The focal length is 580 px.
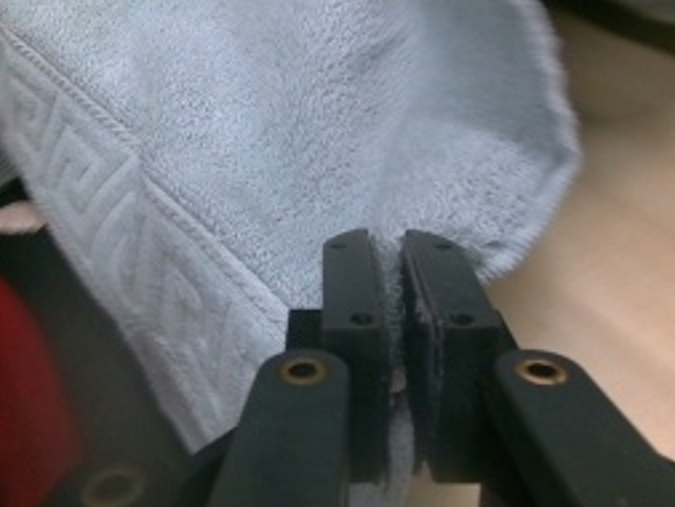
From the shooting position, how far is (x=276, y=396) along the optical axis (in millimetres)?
66

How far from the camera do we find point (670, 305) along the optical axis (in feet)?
0.51

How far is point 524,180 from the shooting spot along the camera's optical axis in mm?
120

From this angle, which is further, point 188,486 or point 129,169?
point 129,169

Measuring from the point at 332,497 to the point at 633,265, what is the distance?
139 millimetres

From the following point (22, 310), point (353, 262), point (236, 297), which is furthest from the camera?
point (22, 310)

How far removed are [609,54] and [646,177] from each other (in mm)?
56

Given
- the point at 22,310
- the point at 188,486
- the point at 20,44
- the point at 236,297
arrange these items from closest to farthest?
1. the point at 188,486
2. the point at 236,297
3. the point at 20,44
4. the point at 22,310

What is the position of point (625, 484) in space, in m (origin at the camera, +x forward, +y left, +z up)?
(0.052, -0.026, -0.020)

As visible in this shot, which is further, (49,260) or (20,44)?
(49,260)

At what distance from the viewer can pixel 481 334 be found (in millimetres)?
76

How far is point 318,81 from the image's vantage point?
0.502 ft

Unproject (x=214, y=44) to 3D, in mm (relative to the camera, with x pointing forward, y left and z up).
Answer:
(172, 37, 63)

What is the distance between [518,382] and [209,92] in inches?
5.09

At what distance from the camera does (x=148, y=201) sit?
15.6 centimetres

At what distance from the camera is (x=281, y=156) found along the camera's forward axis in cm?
14.6

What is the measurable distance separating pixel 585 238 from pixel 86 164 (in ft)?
0.49

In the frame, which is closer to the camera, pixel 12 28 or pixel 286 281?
pixel 286 281

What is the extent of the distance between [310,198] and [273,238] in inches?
0.54

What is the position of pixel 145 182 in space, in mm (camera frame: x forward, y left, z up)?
(159, 53, 20)

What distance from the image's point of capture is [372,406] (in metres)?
0.08

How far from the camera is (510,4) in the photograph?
0.13m

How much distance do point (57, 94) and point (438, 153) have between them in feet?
0.39
